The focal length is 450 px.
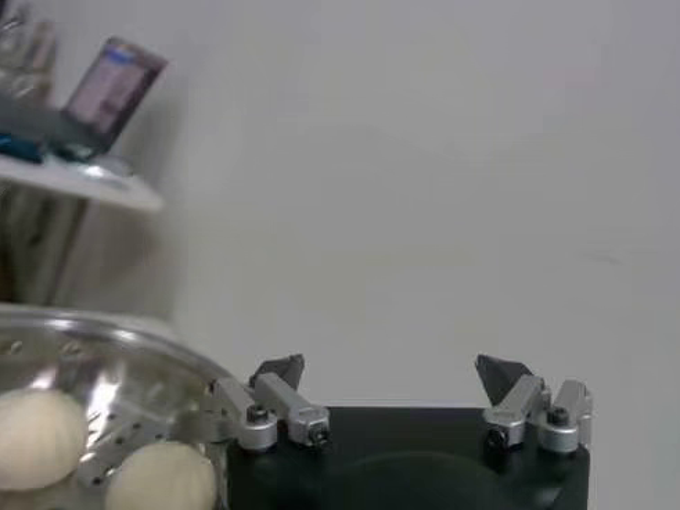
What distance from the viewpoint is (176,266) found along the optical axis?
37.85 inches

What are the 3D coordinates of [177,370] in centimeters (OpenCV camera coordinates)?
(-14.7, 10.6, 42.3)

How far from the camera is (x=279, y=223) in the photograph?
2.379ft

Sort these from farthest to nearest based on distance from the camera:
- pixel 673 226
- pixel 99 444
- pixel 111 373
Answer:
pixel 111 373 → pixel 99 444 → pixel 673 226

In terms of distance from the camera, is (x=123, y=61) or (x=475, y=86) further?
(x=123, y=61)

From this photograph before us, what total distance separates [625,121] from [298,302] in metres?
0.454

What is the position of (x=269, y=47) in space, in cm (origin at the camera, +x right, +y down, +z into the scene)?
(-13.0, -38.4, 85.2)

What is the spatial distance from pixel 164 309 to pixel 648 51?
0.912 meters

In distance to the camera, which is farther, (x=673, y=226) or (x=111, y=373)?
(x=111, y=373)

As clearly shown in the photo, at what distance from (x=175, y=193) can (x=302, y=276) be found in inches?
19.94

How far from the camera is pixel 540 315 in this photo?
0.402 metres

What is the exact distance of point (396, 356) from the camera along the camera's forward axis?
1.684ft

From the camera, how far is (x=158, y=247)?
1044 mm

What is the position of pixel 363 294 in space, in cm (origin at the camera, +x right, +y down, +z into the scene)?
(3.0, 5.0, 56.9)

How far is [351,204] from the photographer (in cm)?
61.6

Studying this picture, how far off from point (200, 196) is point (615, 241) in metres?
0.778

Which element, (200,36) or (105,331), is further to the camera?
(200,36)

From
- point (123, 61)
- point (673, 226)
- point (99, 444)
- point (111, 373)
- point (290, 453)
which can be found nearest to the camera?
point (290, 453)

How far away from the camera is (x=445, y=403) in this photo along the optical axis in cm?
45.8

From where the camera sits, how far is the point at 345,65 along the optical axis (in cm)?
68.2

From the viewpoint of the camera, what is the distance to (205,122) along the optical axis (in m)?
0.983

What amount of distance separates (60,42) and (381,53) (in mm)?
1481

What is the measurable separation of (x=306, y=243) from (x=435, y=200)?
22.4cm
